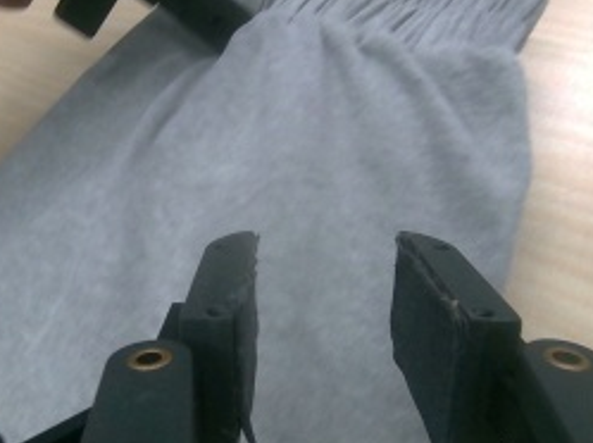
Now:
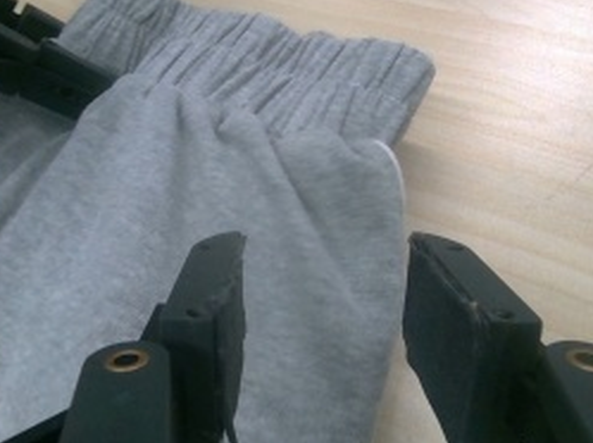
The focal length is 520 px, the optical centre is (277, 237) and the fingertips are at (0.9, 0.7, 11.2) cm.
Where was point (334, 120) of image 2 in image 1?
[463, 34]
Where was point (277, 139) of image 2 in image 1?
[414, 49]
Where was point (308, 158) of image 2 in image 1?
[444, 60]
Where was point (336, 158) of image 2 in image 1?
[470, 59]
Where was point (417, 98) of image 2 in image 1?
[534, 21]
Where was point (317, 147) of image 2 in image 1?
[451, 52]
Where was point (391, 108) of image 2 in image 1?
[513, 26]
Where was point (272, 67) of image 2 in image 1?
[401, 0]
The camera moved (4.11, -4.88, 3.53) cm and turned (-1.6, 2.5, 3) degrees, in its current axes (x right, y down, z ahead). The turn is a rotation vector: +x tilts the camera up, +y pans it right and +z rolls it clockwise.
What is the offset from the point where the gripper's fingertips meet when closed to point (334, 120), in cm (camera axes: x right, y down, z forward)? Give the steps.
In image 1: (463, 34)
Lens distortion: small
With the camera's turn undone = (463, 34) rotated by (1.6, -2.5, -3) degrees = (429, 11)
Parallax in y = 11 − 120 = -109 px
Pixels from centre = 11 − 237 = -226 px
Depth = (focal length × move down − pixels from centre × move ahead) / parallax = (520 × (-4.88) − (-226) × 3.53) / (-109) = (-2537.6 − (-797.78)) / (-109) = -1739.82 / (-109) = 16.0 cm
Right of the camera = (x − centre x) × depth / focal length = (334 − 277) × 16.0 / 520 = 1.8 cm
Down from the camera = (y − centre y) × depth / focal length = (120 − 237) × 16.0 / 520 = -3.6 cm
From the fingertips = (right, down, depth) − fingertips = (1.8, -3.6, 16.0) − (0.9, 0.7, 11.2) = (0.9, -4.3, 4.8) cm
Between the fingers? no
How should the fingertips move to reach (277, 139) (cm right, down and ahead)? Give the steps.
In image 1: (414, 49)
Lens distortion: small
With the camera's turn undone = (414, 49) rotated by (1.6, -2.5, -3) degrees = (381, 28)
Parallax in y = 28 − 139 = -111 px
Pixels from centre = 28 − 237 = -209 px
Depth = (focal length × move down − pixels from centre × move ahead) / parallax = (520 × (-4.88) − (-209) × 3.53) / (-111) = (-2537.6 − (-737.77)) / (-111) = -1799.83 / (-111) = 16.2 cm
Right of the camera = (x − centre x) × depth / focal length = (277 − 277) × 16.2 / 520 = 0.0 cm
Down from the camera = (y − centre y) × depth / focal length = (139 − 237) × 16.2 / 520 = -3.1 cm
From the fingertips = (right, down, depth) − fingertips = (0.0, -3.1, 16.2) − (0.9, 0.7, 11.2) = (-0.9, -3.8, 5.0) cm
Between the fingers? no
